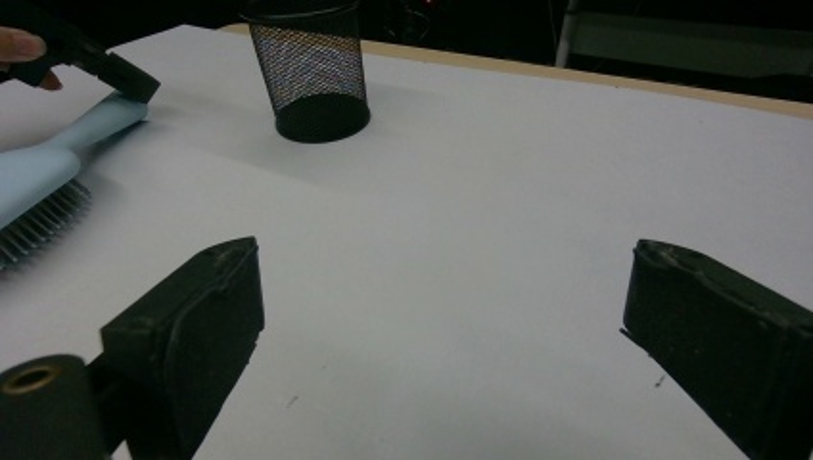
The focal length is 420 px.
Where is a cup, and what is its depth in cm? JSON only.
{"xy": [305, 41], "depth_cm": 28.8}
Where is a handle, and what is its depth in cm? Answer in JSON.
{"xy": [117, 112], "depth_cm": 34.6}
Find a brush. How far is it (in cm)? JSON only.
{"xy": [43, 196], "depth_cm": 24.8}
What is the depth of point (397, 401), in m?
0.178
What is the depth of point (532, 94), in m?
0.393
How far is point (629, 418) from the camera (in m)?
0.168
